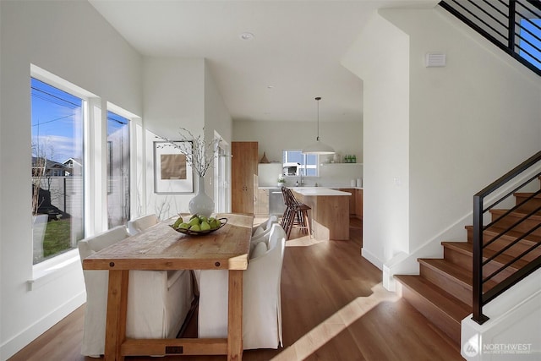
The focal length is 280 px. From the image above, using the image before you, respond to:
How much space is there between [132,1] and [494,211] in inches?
166

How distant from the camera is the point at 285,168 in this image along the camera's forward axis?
29.1 feet

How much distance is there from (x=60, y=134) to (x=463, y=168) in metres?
3.96

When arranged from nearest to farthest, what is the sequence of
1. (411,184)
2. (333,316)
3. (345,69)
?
(333,316), (411,184), (345,69)

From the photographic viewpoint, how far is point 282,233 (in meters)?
2.18

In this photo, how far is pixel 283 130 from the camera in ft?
29.1

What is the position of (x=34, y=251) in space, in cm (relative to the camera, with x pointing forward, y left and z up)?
(231, 194, -58)

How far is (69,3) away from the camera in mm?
2500

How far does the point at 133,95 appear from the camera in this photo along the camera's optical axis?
3.78m

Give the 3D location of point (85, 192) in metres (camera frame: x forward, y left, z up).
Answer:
(3.00, 1.97, -0.13)

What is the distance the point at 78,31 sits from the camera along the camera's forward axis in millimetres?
2629

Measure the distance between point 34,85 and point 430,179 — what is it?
3702 millimetres

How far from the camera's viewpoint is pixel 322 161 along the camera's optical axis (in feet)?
29.3

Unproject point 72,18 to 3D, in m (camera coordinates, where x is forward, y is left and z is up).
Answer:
(2.54, 1.79, 1.47)

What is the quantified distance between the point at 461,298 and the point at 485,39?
8.42 feet

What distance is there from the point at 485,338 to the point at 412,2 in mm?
2942

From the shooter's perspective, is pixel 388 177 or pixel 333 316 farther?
pixel 388 177

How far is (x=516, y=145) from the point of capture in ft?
9.46

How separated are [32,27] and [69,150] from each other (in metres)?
1.08

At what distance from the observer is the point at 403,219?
9.87 ft

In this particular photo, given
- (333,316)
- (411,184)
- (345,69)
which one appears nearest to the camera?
(333,316)

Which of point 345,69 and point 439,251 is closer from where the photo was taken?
point 439,251

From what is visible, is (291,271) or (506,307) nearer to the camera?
(506,307)
